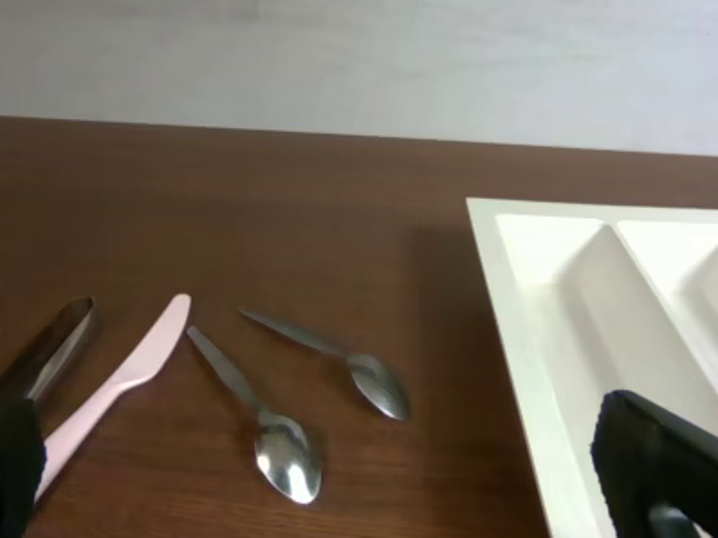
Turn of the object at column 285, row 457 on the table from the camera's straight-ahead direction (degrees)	42
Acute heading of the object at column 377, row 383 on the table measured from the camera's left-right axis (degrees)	39
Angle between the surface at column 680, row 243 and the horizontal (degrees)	82
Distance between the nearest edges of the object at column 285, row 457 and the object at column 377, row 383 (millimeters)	40
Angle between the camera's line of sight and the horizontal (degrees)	36
